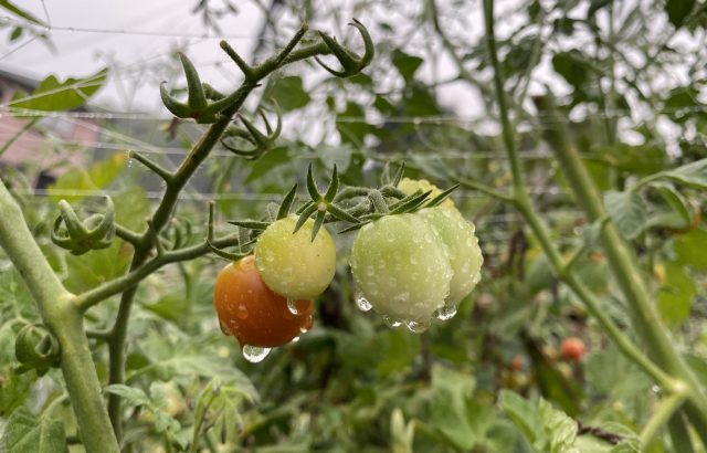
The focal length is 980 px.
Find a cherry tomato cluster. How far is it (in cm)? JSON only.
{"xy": [378, 262], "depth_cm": 25.7}
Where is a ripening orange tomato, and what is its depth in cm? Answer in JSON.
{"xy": [256, 308], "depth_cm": 28.2}
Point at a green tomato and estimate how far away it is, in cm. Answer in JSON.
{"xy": [402, 269], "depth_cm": 25.6}
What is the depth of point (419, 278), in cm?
25.6
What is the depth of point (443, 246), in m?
0.263
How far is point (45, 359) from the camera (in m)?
0.288
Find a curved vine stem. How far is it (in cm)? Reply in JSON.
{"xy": [169, 208], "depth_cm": 28.6}
